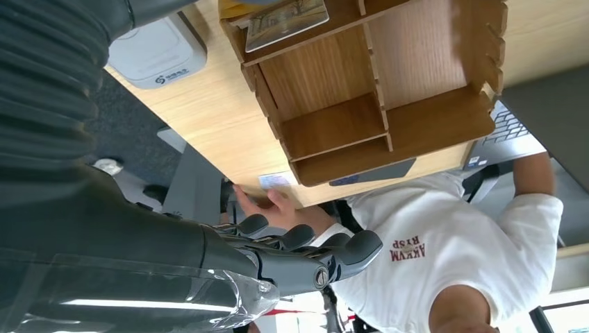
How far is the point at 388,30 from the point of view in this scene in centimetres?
28.8

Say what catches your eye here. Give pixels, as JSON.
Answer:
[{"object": "white card reader", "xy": [158, 52]}]

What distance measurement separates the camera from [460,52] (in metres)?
0.305

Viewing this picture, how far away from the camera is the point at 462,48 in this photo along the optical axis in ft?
0.993
